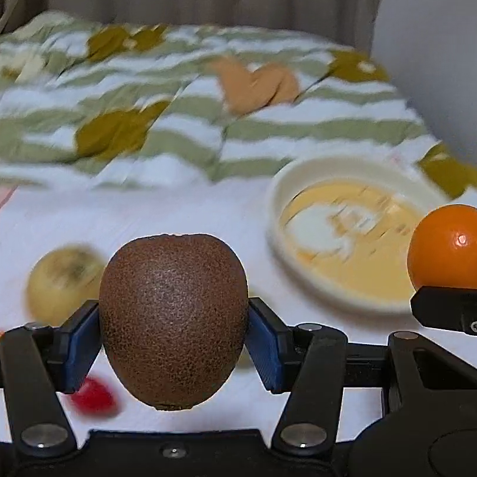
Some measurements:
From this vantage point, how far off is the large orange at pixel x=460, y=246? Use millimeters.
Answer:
About 158 millimeters.
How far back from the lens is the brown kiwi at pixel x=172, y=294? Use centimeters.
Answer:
About 12.9 centimeters.
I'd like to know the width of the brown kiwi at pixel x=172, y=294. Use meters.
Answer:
About 0.046 meters.
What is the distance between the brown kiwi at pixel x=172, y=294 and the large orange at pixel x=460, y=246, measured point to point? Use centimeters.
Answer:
About 12.5 centimeters.
